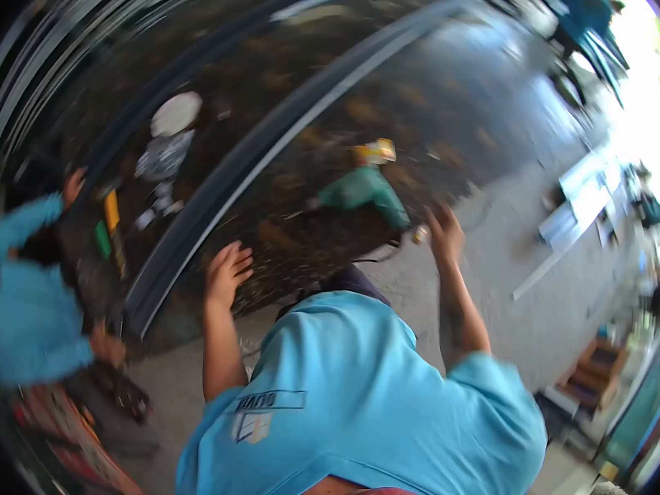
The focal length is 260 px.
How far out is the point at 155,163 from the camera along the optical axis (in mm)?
517

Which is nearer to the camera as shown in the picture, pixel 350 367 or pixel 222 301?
pixel 350 367

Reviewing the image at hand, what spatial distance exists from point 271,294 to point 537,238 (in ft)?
5.405

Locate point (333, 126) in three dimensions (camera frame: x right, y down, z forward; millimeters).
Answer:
(8, -308, 594)

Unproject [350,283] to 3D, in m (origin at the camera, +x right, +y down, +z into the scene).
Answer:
(0.050, 0.090, 0.639)

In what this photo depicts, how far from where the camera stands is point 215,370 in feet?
1.156

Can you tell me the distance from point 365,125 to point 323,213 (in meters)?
0.247

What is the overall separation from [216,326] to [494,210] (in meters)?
1.498

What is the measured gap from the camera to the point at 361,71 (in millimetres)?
555

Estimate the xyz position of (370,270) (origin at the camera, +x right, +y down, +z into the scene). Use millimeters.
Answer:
(218, 124, 1356)

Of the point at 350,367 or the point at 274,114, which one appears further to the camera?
the point at 274,114

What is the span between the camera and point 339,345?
313mm

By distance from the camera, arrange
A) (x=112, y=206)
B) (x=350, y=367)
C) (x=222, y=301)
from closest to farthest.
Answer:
1. (x=350, y=367)
2. (x=222, y=301)
3. (x=112, y=206)

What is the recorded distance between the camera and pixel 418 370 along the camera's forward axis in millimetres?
251

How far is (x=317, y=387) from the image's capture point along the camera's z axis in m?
0.239

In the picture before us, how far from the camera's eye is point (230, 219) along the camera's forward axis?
1.833 ft

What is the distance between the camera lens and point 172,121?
542mm

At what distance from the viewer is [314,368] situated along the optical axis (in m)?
0.273

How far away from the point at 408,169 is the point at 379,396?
522 millimetres

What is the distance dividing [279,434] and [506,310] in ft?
5.727

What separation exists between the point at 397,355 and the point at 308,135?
1.729ft

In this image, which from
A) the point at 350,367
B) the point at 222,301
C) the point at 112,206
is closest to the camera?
the point at 350,367
